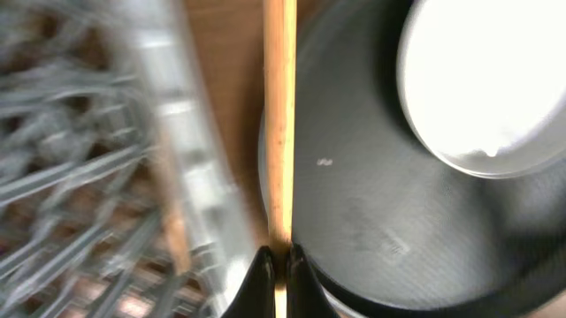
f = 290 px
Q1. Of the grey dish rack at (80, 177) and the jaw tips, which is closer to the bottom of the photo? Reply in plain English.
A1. The jaw tips are closer to the bottom edge than the grey dish rack at (80, 177).

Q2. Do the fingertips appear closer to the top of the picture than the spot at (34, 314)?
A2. Yes.

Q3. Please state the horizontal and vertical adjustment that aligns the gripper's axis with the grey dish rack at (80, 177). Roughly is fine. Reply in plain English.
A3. To line the gripper up with the grey dish rack at (80, 177) in its own frame, it should move 16 cm left and 4 cm down.

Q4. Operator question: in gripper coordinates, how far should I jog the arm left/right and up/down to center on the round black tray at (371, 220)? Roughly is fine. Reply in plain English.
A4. To center the round black tray at (371, 220) on the tool axis, the gripper moves 8 cm right and 9 cm down.

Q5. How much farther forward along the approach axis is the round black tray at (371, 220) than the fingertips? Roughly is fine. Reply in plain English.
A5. 14 cm from the fingertips.

